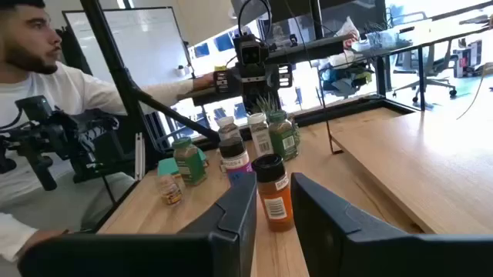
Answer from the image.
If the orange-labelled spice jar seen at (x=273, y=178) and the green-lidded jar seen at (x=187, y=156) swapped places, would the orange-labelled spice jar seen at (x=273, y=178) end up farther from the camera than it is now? yes
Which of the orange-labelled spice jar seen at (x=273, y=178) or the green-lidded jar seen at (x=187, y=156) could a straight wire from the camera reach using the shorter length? the orange-labelled spice jar
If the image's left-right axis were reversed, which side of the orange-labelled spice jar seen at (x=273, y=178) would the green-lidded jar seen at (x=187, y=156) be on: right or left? right
